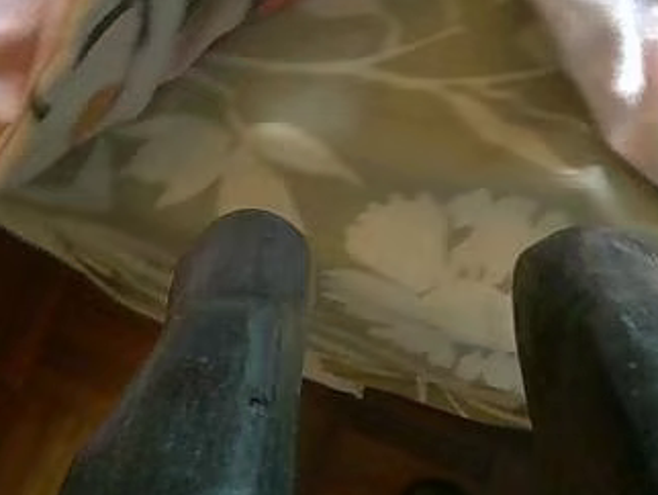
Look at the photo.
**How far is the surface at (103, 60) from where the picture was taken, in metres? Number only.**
0.223

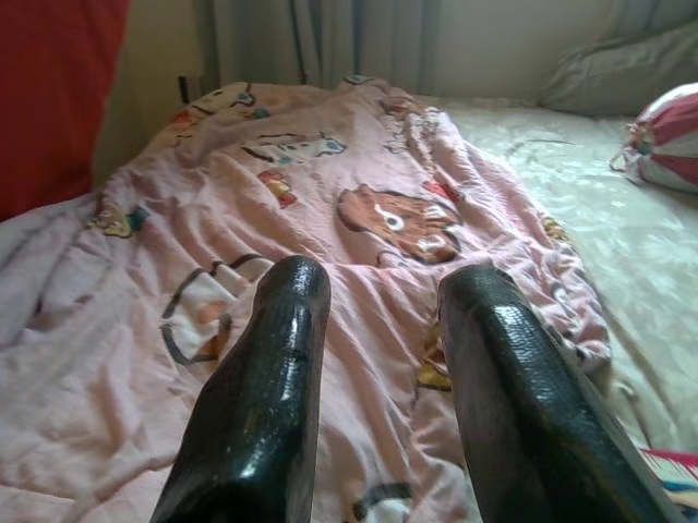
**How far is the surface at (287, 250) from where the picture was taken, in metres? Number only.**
0.535

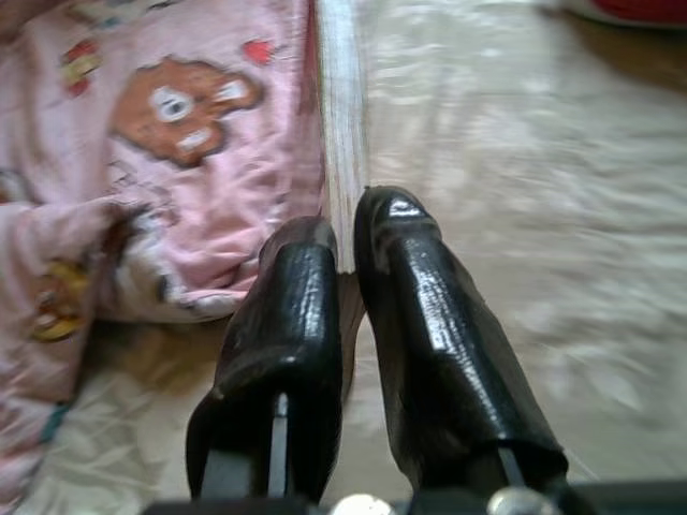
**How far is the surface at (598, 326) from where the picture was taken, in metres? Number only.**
0.363

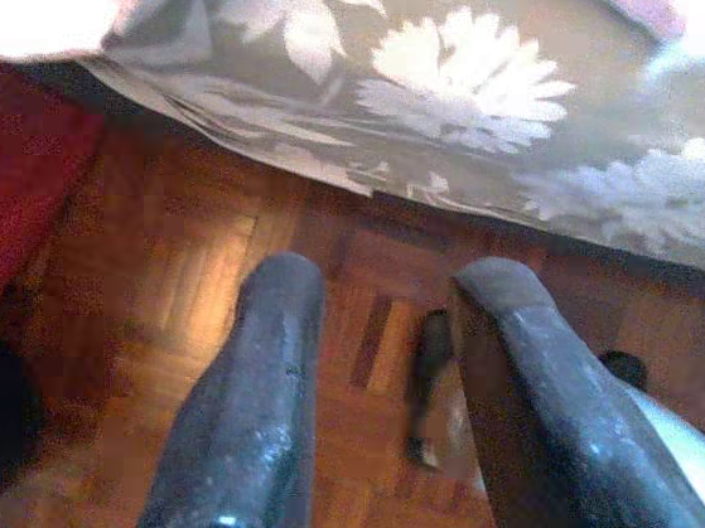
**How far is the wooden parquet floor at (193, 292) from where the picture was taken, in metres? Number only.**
0.653

